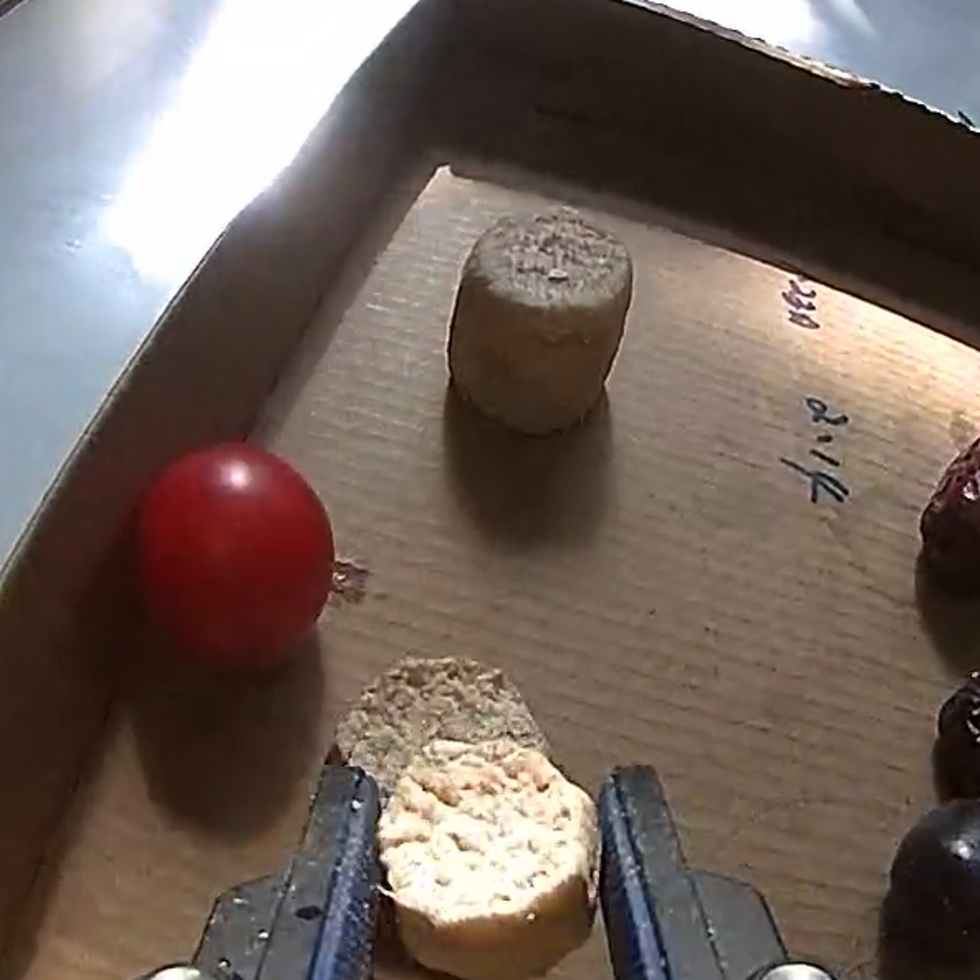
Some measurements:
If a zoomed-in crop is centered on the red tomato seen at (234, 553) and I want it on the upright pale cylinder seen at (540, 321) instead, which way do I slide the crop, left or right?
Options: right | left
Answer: right
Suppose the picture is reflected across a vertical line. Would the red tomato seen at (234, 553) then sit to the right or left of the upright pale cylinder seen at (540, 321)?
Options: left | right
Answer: right
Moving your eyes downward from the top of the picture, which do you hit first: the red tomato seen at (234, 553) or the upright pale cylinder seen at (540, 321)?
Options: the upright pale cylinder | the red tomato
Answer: the upright pale cylinder
